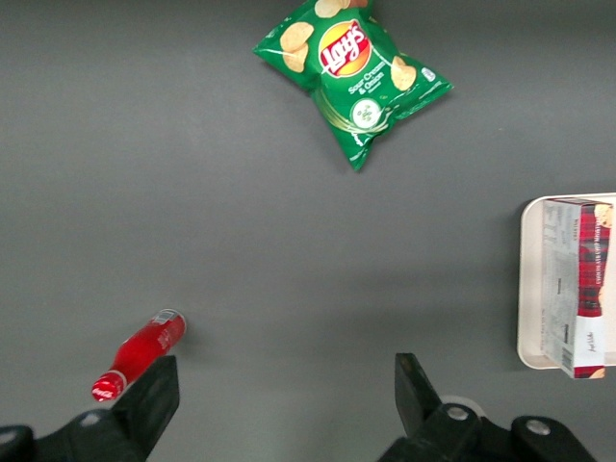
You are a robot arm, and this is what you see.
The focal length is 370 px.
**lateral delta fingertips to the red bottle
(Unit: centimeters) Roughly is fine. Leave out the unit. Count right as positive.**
-19

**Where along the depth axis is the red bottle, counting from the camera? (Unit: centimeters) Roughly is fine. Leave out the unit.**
45

